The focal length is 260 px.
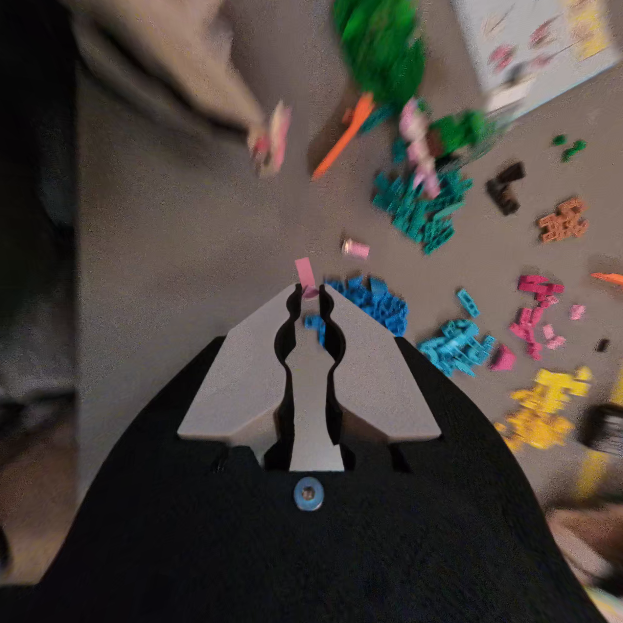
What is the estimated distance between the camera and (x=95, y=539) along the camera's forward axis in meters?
0.048

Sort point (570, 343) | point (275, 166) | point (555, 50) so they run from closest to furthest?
point (275, 166), point (555, 50), point (570, 343)

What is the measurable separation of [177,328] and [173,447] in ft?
0.614

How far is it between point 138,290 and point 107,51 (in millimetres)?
149

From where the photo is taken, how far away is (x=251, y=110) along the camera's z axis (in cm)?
11.6

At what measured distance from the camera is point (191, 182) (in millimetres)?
210

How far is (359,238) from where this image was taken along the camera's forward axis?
23.7 cm

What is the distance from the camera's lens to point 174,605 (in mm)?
38

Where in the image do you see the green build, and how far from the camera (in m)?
(381, 46), 0.202 m

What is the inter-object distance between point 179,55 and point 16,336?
1.137 feet

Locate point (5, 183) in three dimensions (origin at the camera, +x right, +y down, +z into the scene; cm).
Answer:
(-25.1, -10.5, 21.5)

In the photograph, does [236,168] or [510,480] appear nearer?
[510,480]

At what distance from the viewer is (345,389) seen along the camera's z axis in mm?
76

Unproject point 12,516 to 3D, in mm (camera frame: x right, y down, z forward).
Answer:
(-1054, 718, 932)

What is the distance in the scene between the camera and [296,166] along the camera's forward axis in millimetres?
219

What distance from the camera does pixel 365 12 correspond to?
196 mm

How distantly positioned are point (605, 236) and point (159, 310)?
442 millimetres

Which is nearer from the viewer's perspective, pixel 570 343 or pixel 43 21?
pixel 43 21
